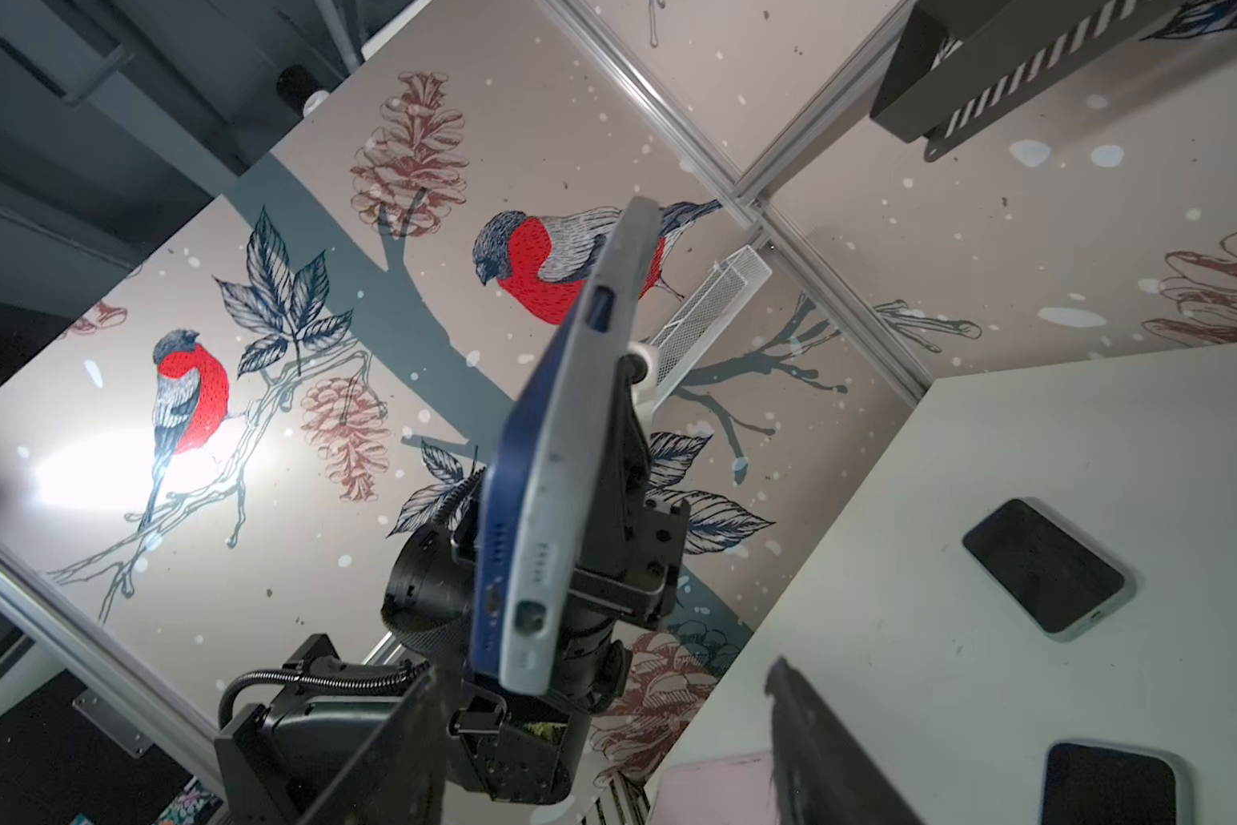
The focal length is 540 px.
So how long's the phone at 1053,573? 13.7 cm
The phone at 1053,573 is how far from the camera? 47.2 cm
